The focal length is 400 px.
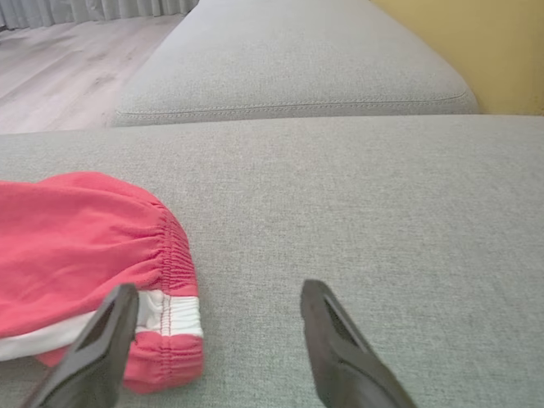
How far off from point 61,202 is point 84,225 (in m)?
0.020

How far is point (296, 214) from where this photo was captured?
26.6cm

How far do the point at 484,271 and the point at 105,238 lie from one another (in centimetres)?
19.7

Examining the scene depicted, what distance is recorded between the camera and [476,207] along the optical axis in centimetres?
27.9

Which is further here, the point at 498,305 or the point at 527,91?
the point at 527,91

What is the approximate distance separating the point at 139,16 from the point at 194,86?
3.403m

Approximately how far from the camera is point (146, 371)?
0.151 metres

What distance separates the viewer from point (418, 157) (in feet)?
1.114

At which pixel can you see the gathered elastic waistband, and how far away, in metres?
[173,262], 0.180 metres

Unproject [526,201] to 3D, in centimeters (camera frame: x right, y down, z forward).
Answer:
(16.4, 0.0, 28.8)

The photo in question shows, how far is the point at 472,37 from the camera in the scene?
2.327 feet

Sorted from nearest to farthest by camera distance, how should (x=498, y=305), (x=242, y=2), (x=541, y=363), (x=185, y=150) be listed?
1. (x=541, y=363)
2. (x=498, y=305)
3. (x=185, y=150)
4. (x=242, y=2)

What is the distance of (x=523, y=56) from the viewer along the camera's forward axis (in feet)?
1.908

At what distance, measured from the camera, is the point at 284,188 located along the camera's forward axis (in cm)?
29.3

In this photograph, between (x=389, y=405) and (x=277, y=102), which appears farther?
(x=277, y=102)

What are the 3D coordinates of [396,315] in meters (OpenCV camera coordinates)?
(0.060, 0.054, 0.201)

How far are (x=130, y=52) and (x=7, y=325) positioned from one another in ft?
8.528

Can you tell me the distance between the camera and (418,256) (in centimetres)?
23.6
